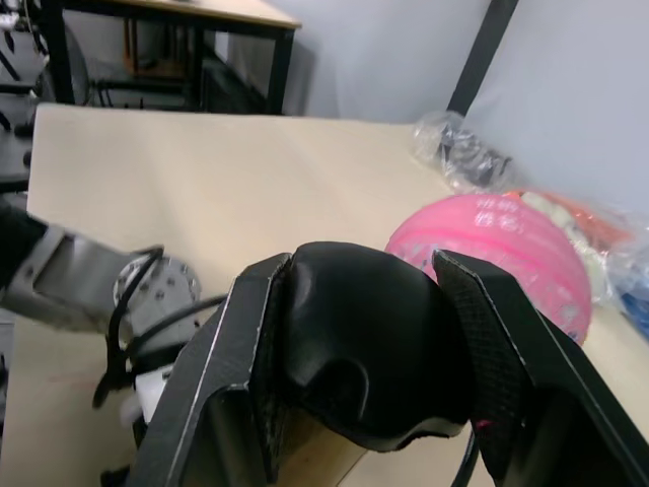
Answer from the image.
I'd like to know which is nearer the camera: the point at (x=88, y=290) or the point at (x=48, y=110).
the point at (x=88, y=290)
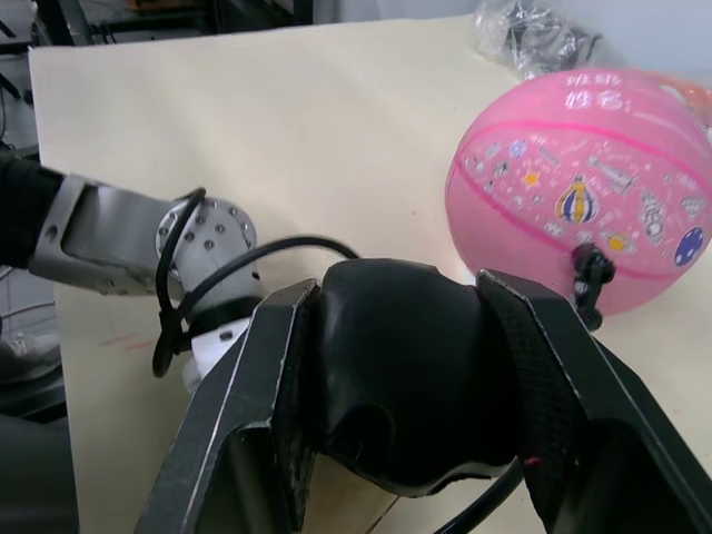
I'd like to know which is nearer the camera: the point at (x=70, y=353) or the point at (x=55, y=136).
the point at (x=70, y=353)
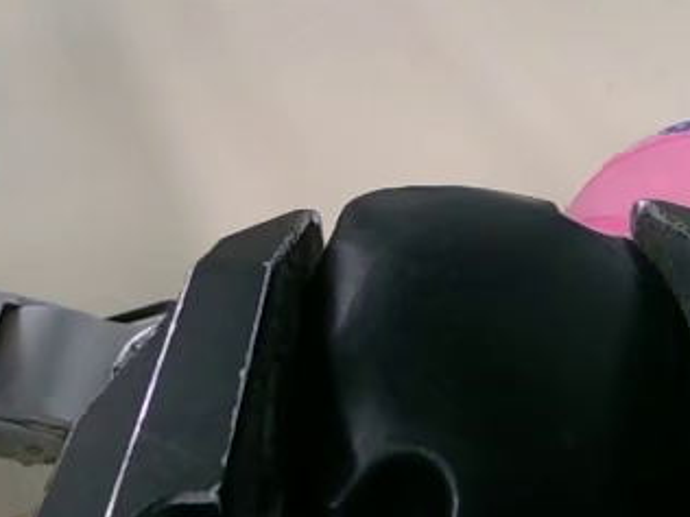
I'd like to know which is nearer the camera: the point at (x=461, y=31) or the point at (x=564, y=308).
the point at (x=564, y=308)
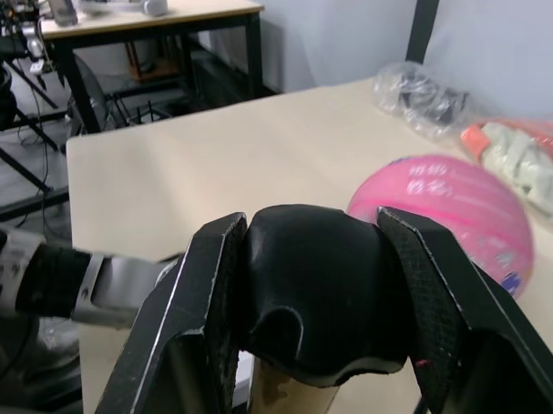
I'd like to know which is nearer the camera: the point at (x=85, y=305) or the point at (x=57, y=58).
the point at (x=85, y=305)
